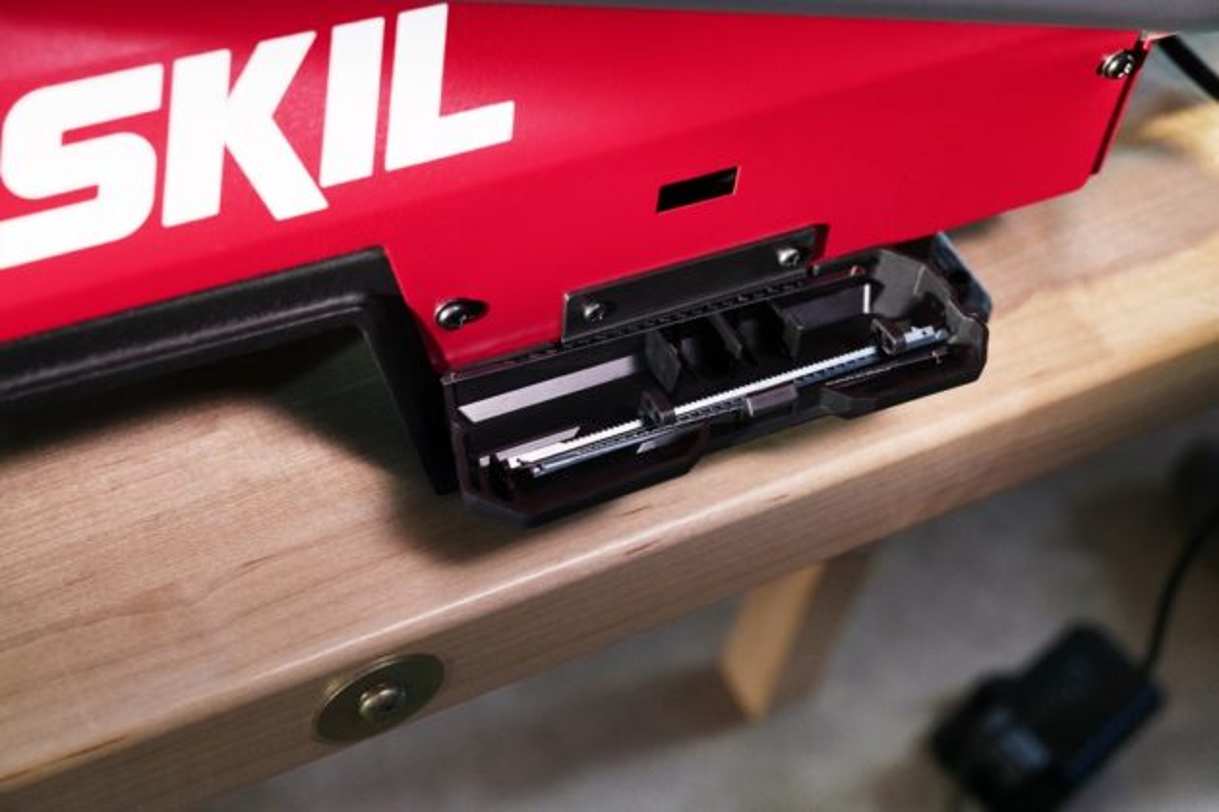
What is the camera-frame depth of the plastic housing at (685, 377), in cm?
44.4
